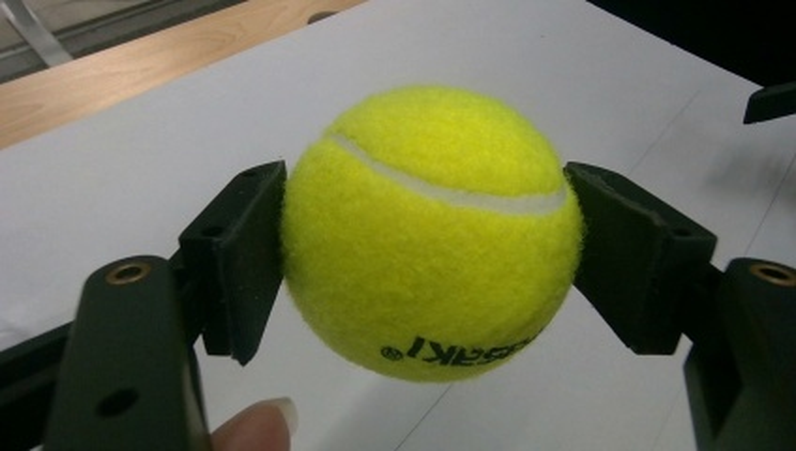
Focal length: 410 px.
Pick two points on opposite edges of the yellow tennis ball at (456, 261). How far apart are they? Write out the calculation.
True size: about 6.5 cm
Edge pixels: (325, 130), (534, 339)
Apparent size = sqrt((534 - 325)^2 + (339 - 130)^2) = 296 px
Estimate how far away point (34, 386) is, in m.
0.064
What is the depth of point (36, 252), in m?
0.222
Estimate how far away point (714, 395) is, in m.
0.069
